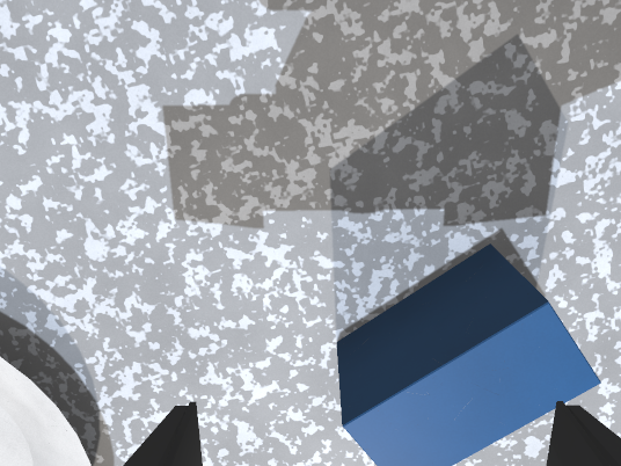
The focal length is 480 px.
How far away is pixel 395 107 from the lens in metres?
0.196

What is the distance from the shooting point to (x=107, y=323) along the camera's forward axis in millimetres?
230

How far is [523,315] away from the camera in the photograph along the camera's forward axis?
0.162m

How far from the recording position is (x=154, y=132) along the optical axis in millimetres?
201

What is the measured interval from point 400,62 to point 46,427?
23.0cm

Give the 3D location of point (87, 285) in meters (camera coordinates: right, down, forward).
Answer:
(-0.102, 0.024, 0.224)

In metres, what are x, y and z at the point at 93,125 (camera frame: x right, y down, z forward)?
(-0.090, -0.045, 0.201)

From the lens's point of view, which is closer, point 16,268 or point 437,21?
point 437,21

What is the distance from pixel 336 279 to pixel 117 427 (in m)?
0.138

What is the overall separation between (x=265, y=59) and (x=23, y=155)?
4.35 inches

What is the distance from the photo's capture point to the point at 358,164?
20.4 centimetres

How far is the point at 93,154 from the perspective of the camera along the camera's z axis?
0.205 m

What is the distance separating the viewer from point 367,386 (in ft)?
0.612

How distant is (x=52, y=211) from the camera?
0.698 ft

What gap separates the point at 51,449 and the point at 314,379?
133mm

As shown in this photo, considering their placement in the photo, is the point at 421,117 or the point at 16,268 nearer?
the point at 421,117
